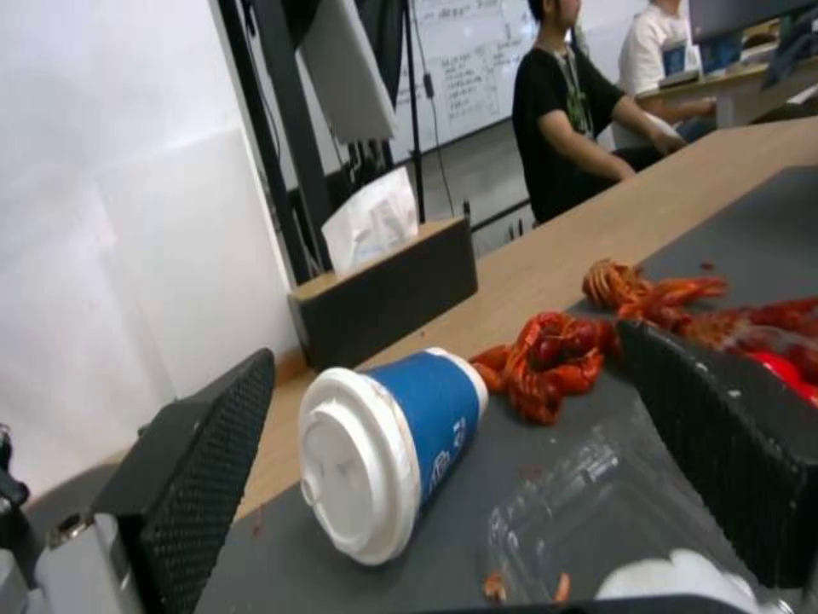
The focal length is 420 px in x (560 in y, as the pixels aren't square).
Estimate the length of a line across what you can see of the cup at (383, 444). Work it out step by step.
True span ≈ 9.2 cm
Opposite edges: (304, 396), (443, 480)
Span in the image = √((443 − 304)² + (480 − 396)²) = 162 px
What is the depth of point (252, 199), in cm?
48.3
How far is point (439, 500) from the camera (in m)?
0.28
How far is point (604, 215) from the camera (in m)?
0.64
